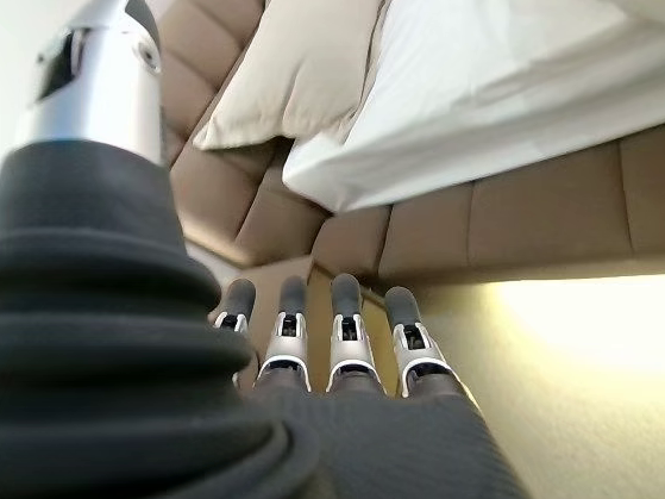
<question>Which is the more faraway one, pixel (418, 119) or pixel (189, 216)?</question>
<answer>pixel (189, 216)</answer>
<question>Give me the depth of pixel (449, 212).</question>
<answer>66.7 cm</answer>
<question>What is the depth value of pixel (634, 338)?</question>
<answer>58.4 cm</answer>
<question>What's the spatial distance between pixel (634, 338) and pixel (353, 81)?</question>
<answer>61.5 cm</answer>
<question>distance from camera to pixel (540, 465)?</question>
<answer>58.2 cm</answer>
<question>Checking: how far is pixel (353, 81) from my camera right now?</question>
<answer>74.9 cm</answer>
<question>Estimate the camera's range to pixel (281, 68).</question>
<answer>78.7 cm</answer>
<question>Now find how far pixel (449, 212) is from pixel (281, 68).</question>
<answer>46.9 cm</answer>
